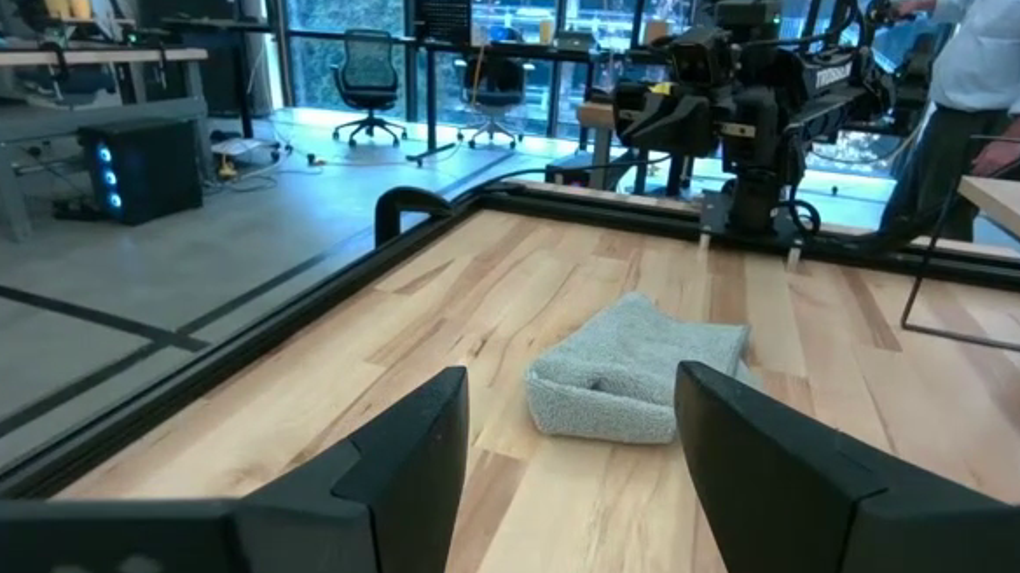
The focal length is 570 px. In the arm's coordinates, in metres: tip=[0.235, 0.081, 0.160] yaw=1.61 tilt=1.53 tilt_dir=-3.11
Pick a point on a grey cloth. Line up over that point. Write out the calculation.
Grey cloth: pixel (603, 378)
Where the gripper would land: below the picture
Gap right in the picture ≈ 0.054 m
Gap up in the picture ≈ 0.225 m
Picture right, in the arm's axes = (cos(yaw), sin(yaw)) = (cos(1.61), sin(1.61)) = (-0.039, 0.999)
Picture up, in the arm's axes = (-sin(yaw), cos(yaw)) = (-0.999, -0.039)
Move = gap right × picture right + gap up × picture up = 0.054 × (-0.039, 0.999) + 0.225 × (-0.999, -0.039) = (-0.227, 0.045) m
Target = tip + move = (0.235, 0.081) + (-0.227, 0.045) = (0.008, 0.126) m
Length of the move = √((-0.227)² + 0.045²) = 0.231 m
Lined up to begin with (within 0.02 m)? 0.231 ≥ 0.02, so no
